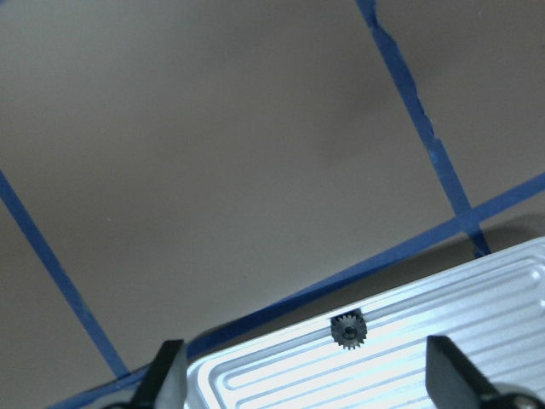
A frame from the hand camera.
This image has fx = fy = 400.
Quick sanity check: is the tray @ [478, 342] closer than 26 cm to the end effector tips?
yes
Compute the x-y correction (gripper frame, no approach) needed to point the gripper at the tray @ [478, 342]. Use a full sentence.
The sideways and vertical offset from the gripper's axis to the tray @ [478, 342] is 11 cm right and 4 cm down.
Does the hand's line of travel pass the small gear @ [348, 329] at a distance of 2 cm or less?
no
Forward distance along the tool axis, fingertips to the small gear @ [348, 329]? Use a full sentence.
The gripper's remaining advance to be level with the small gear @ [348, 329] is 7 cm.
